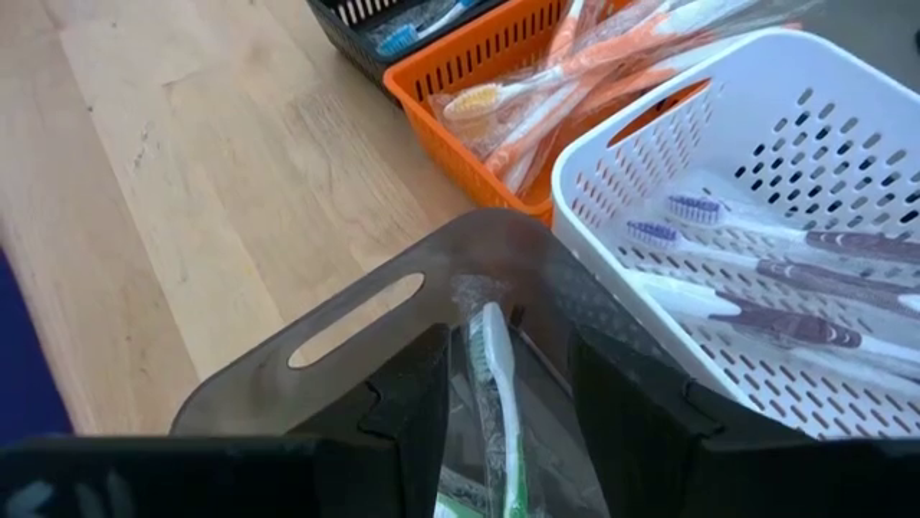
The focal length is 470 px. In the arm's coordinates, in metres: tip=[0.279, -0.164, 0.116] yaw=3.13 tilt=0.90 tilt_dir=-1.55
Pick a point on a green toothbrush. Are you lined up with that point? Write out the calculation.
Green toothbrush: at (492, 377)
Spot straight below the gripper: (497, 424)
Error right in the picture ~ -0.001 m
Error up in the picture ~ 0.018 m
Picture right, in the arm's axes = (cos(yaw), sin(yaw)) = (cos(3.13), sin(3.13)) = (-1.000, 0.012)
Picture up, in the arm's axes = (-sin(yaw), cos(yaw)) = (-0.012, -1.000)
Move = error right * picture right + error up * picture up = -0.001 * (-1.000, 0.012) + 0.018 * (-0.012, -1.000) = (0.001, -0.018) m
New position = tip + move = (0.279, -0.164) + (0.001, -0.018) = (0.280, -0.182) m
Length of the move = sqrt(0.001**2 + (-0.018)**2) = 0.018 m
Lined up (within 0.02 m)? 0.018 < 0.02, so yes
